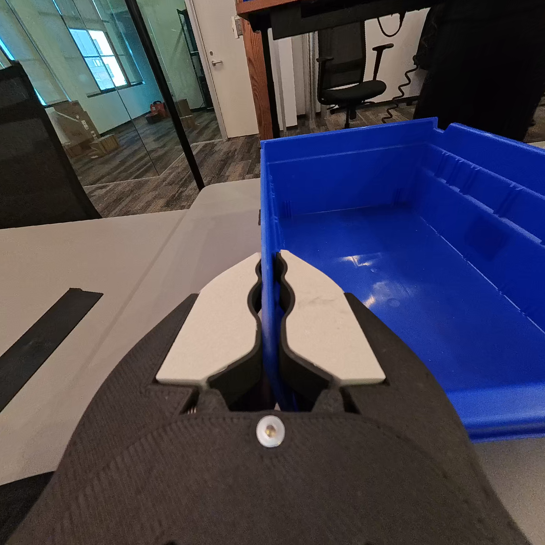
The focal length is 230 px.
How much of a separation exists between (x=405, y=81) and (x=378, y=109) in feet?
1.528

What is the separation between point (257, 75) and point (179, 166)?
150.0 cm

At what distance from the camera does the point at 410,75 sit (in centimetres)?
336.6

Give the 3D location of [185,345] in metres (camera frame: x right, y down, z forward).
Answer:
(-0.027, 0.023, 0.072)

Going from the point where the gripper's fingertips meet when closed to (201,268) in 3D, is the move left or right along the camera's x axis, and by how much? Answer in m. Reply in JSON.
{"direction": "left", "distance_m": 0.092}

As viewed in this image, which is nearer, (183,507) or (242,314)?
(183,507)

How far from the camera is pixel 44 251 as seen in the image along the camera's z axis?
486 mm

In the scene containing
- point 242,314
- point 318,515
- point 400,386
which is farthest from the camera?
point 242,314

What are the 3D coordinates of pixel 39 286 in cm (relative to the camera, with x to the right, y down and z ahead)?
(-40.6, 2.4, 39.9)

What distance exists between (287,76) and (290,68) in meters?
0.086

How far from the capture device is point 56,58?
417.5 centimetres

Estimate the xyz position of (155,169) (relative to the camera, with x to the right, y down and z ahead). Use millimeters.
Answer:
(-1549, -1364, 3039)

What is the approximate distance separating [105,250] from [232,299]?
1.586 ft

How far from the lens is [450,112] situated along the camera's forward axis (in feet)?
3.265

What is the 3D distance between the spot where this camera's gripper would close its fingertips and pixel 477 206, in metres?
0.215

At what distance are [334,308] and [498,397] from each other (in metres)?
0.083

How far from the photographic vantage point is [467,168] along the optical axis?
0.227 meters

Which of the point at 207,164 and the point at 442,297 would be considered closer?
the point at 442,297

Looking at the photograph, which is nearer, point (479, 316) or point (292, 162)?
point (479, 316)

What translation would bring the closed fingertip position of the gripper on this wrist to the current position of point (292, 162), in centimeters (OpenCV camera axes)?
(2.6, -13.1, 15.2)

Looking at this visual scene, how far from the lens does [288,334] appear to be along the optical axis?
0.248 ft

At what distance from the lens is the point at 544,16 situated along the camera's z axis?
0.662m

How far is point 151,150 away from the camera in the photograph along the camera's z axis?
3740 mm

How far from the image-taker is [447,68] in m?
0.964

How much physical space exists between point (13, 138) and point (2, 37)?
589.8cm

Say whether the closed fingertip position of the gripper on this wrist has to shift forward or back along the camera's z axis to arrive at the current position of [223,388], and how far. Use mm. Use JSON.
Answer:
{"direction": "back", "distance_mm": 76}

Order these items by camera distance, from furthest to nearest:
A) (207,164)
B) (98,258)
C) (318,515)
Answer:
(207,164) > (98,258) > (318,515)
